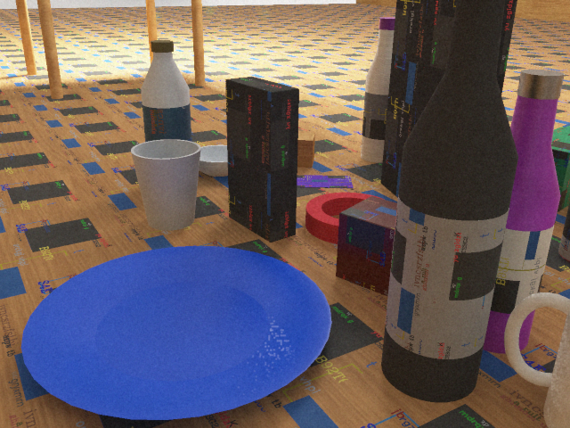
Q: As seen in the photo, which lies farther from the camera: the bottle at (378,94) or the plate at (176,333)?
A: The bottle
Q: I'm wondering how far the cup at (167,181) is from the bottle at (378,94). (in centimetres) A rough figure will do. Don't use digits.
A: Forty-two centimetres
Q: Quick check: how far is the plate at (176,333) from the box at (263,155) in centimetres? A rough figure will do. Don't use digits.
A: Twenty-three centimetres
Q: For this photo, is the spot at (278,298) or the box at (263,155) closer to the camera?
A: The spot at (278,298)
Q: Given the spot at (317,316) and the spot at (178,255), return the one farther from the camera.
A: The spot at (178,255)
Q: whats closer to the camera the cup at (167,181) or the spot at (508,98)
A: The cup at (167,181)
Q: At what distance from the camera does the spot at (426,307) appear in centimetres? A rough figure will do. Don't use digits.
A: Forty centimetres
